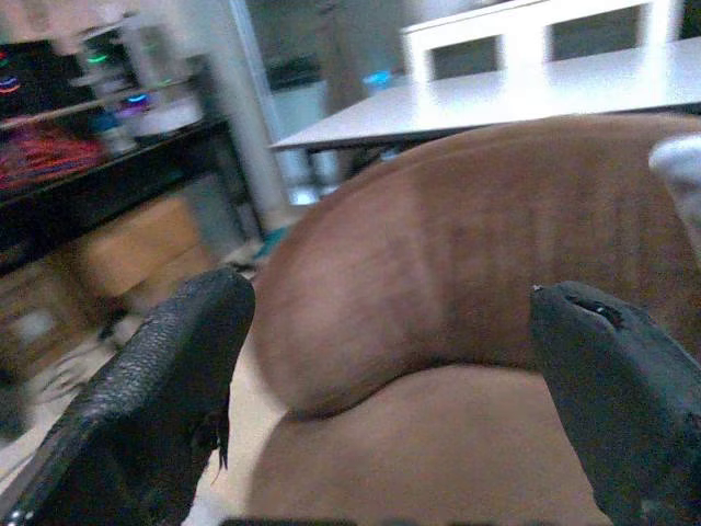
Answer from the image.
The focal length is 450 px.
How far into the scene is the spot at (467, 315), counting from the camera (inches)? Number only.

28.6

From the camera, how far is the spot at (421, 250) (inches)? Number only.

28.4

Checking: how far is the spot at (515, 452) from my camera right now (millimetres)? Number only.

571

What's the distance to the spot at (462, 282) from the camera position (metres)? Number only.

0.712

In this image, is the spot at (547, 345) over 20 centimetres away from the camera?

no

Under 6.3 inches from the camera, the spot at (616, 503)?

yes

